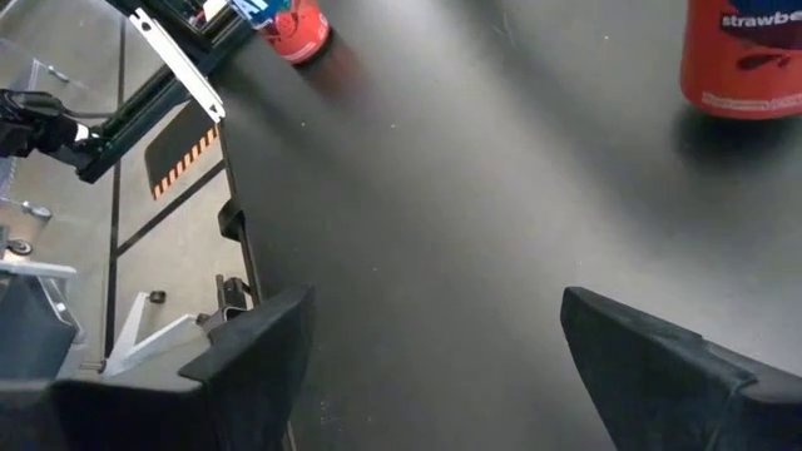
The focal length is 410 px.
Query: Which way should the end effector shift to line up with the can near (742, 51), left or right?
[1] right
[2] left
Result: [1]
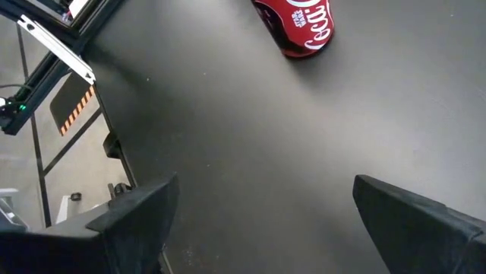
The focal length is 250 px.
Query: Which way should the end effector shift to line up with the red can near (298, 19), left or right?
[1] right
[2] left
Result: [1]
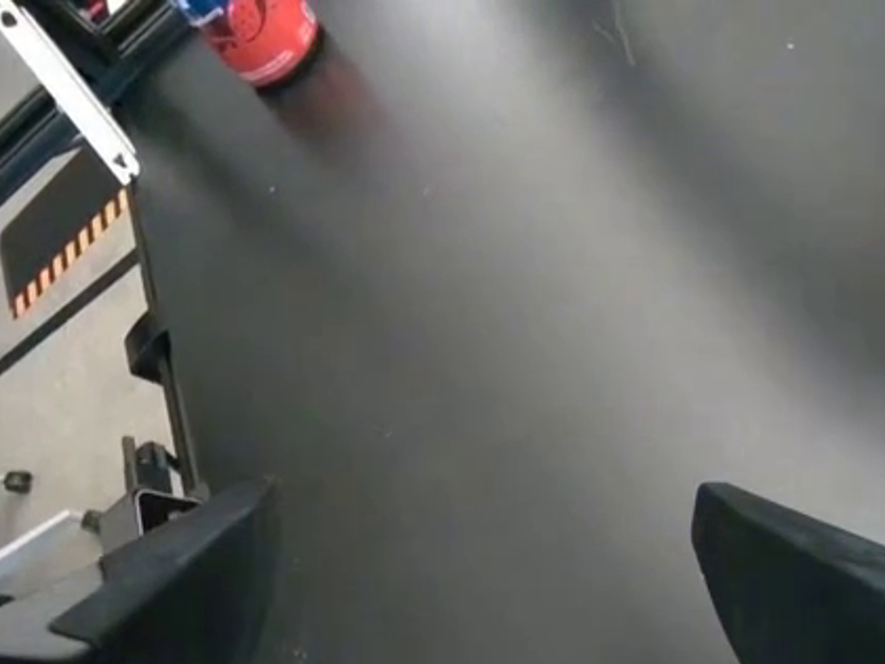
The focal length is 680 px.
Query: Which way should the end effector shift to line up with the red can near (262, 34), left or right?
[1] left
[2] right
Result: [1]
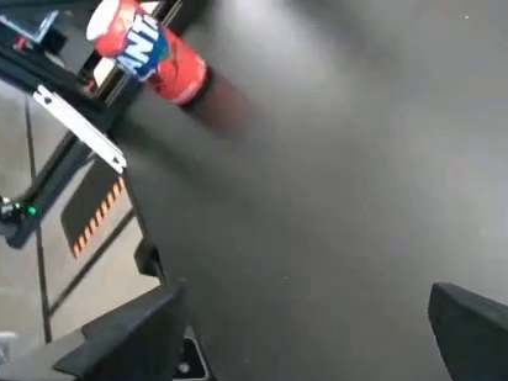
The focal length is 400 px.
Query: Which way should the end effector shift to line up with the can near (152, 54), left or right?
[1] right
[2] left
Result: [2]
